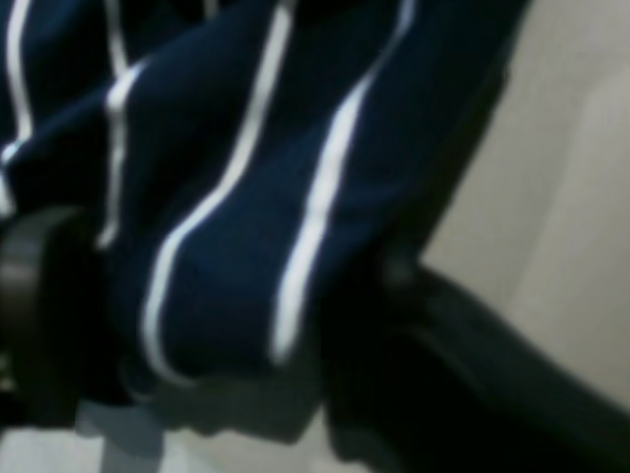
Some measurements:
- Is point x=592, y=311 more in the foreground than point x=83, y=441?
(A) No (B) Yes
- B
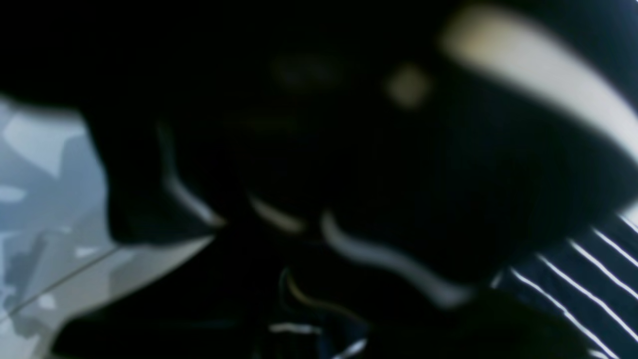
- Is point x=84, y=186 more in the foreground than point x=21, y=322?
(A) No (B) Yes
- A
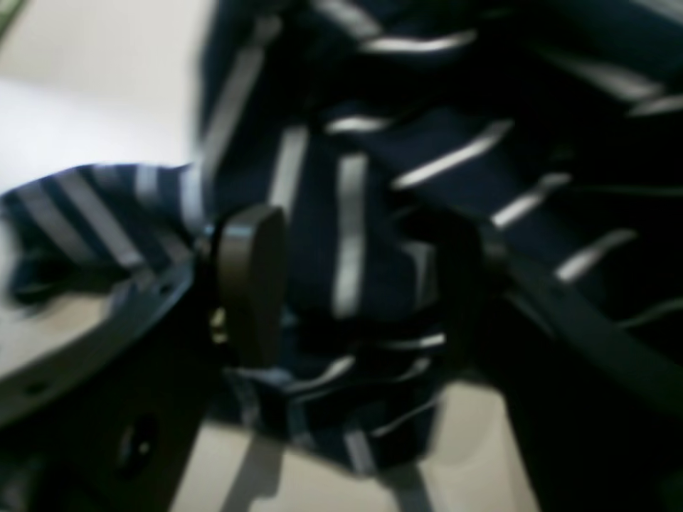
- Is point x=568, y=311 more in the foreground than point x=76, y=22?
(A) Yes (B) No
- A
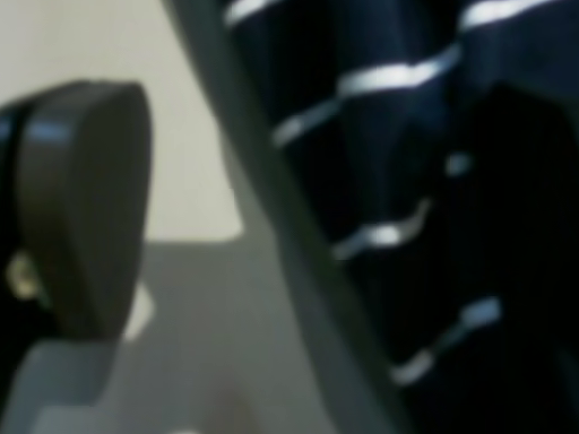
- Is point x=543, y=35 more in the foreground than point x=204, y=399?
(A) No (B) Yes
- B
